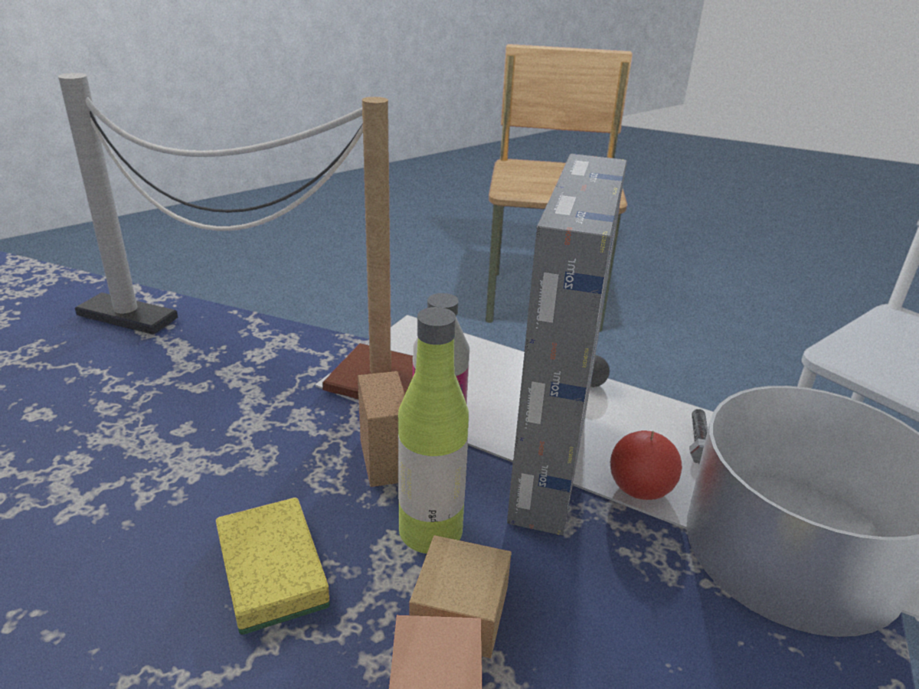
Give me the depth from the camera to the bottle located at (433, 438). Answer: about 23.2in
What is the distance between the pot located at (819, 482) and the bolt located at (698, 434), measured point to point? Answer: about 4.9in
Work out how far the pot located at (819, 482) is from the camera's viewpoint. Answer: about 29.1in
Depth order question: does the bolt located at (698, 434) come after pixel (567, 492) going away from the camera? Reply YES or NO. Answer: YES
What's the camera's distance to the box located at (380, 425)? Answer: about 27.2in
